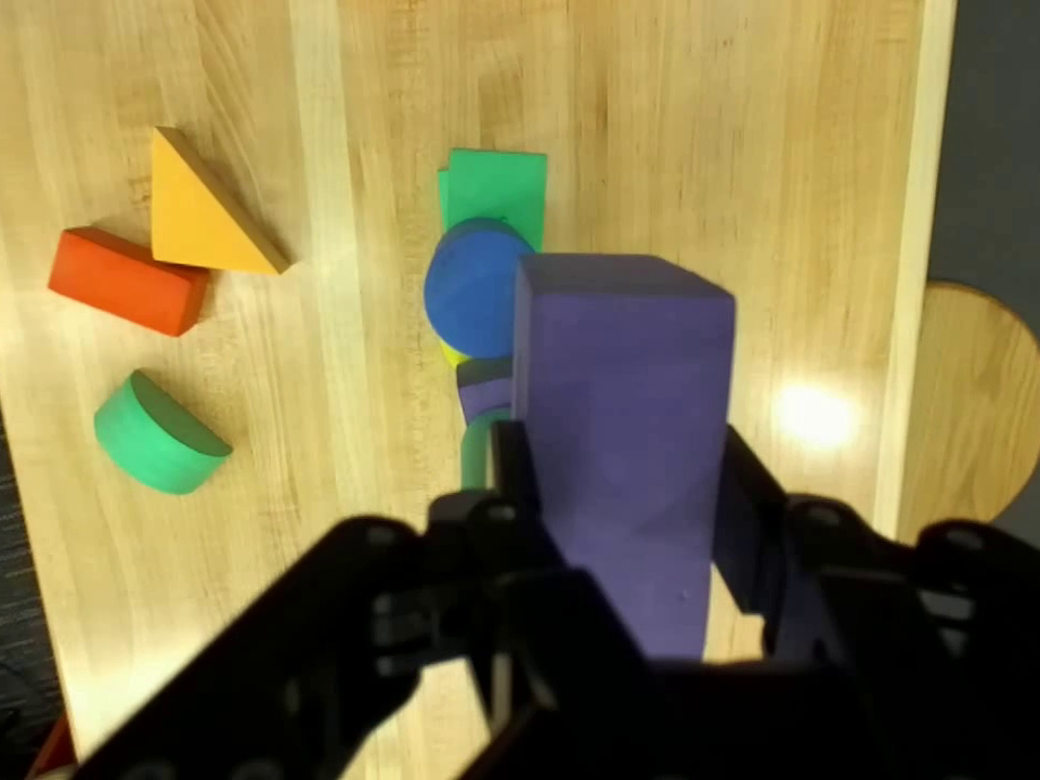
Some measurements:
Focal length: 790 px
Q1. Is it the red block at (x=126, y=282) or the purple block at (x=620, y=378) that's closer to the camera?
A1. The purple block

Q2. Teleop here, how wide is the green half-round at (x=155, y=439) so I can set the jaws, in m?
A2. 0.053 metres

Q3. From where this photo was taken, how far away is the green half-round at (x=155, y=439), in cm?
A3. 47.7 centimetres

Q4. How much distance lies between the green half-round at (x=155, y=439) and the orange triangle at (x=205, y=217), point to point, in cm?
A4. 13.6 centimetres

